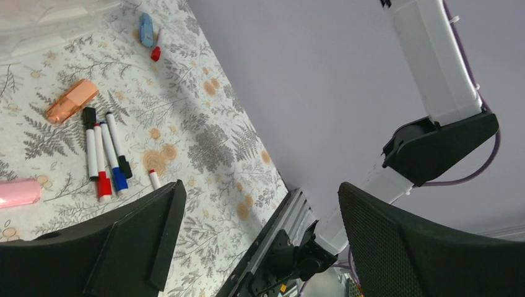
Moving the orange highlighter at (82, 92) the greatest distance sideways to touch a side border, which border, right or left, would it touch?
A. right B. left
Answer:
A.
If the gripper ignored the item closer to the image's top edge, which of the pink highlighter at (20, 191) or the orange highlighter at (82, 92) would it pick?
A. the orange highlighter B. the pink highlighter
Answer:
B.
